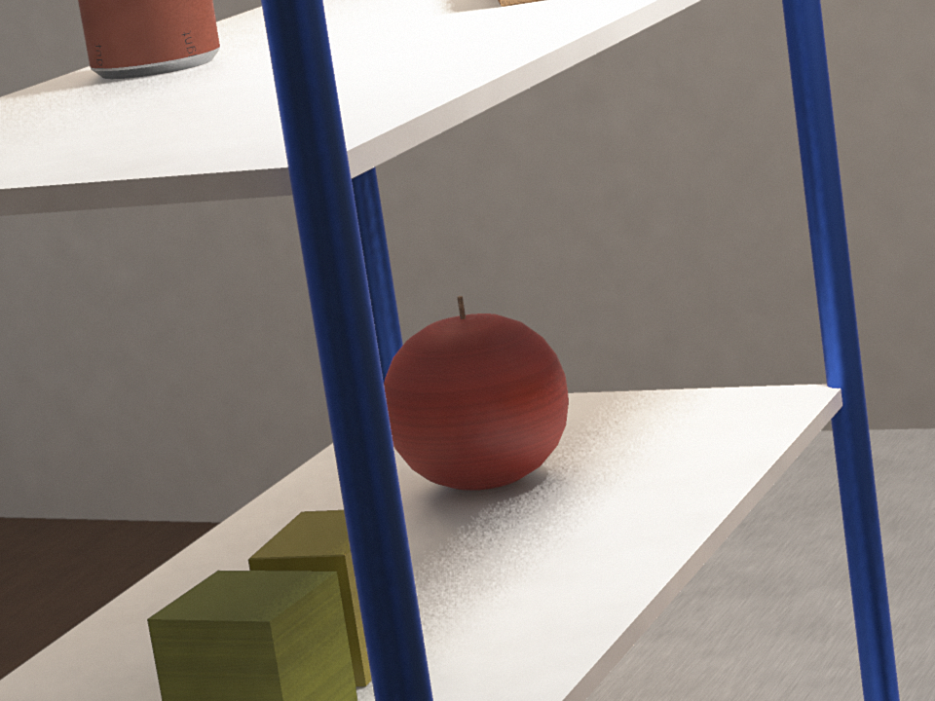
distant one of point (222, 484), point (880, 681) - point (222, 484)
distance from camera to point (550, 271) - 450cm
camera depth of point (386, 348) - 136cm
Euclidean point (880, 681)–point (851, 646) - 26cm
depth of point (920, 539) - 173cm
